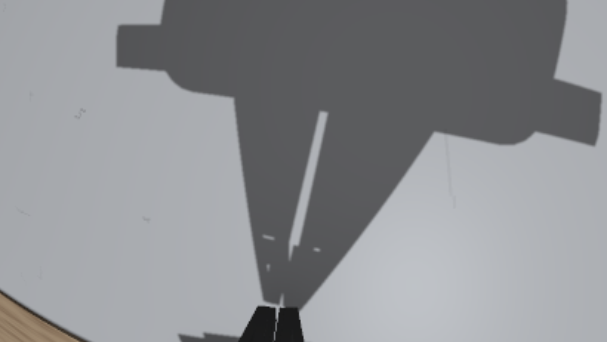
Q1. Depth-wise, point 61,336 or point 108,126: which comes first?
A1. point 108,126

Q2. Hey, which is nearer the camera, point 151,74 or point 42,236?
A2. point 151,74

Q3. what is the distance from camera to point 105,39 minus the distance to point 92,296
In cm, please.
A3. -3.1

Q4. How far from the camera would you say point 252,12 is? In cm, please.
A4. 7.4

